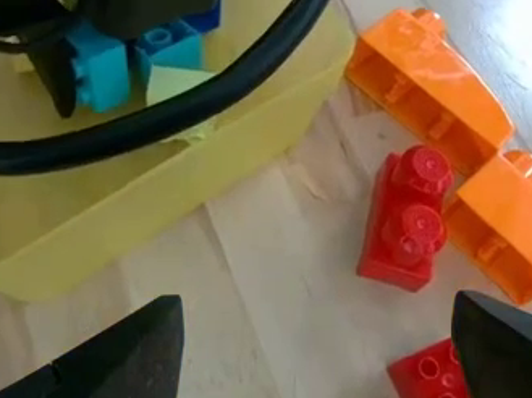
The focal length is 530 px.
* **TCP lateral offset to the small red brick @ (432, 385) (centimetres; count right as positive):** 5.3
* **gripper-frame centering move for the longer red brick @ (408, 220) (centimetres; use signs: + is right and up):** 4.5, -2.0
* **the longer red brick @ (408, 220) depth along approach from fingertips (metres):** 0.121
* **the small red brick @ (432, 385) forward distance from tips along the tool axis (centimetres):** 8.7
